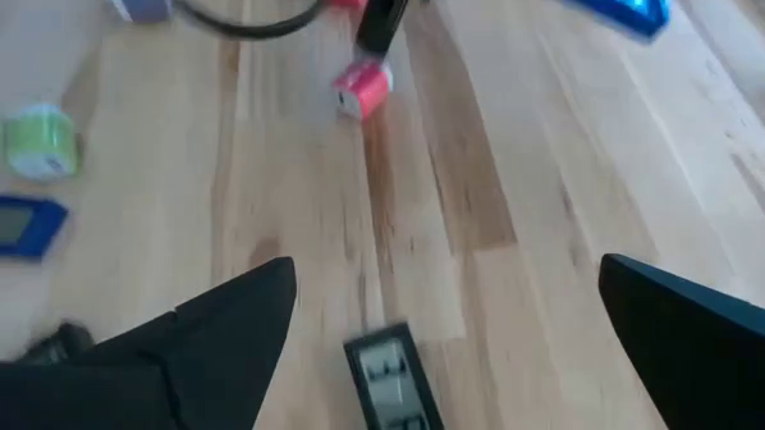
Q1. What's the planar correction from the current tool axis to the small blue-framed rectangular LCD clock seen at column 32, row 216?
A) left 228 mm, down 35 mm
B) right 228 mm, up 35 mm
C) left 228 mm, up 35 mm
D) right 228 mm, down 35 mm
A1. A) left 228 mm, down 35 mm

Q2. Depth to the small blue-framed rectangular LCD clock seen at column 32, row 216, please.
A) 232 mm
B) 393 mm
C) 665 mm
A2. A) 232 mm

